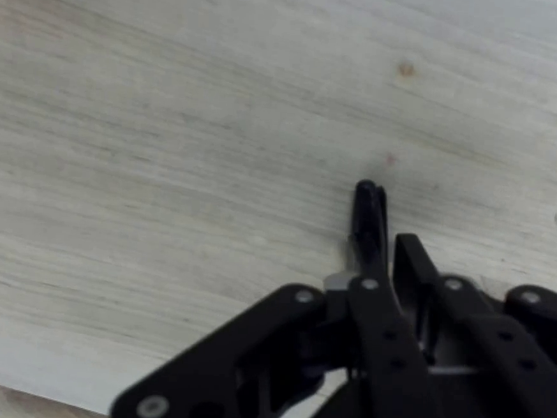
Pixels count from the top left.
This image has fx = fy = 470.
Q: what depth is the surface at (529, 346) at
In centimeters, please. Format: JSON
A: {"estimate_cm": 9.1}
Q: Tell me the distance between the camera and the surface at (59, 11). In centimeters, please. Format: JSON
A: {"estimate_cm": 16.8}
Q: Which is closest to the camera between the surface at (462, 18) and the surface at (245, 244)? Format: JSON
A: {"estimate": "surface at (462, 18)"}
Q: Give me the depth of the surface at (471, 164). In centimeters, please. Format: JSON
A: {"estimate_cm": 16.6}
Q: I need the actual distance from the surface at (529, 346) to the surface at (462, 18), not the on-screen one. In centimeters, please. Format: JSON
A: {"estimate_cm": 10.8}
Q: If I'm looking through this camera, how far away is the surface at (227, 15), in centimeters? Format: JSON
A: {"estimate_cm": 16.1}
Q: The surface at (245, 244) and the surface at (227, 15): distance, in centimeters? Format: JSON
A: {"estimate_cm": 8.5}
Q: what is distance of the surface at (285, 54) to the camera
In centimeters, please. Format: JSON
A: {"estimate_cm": 16.2}
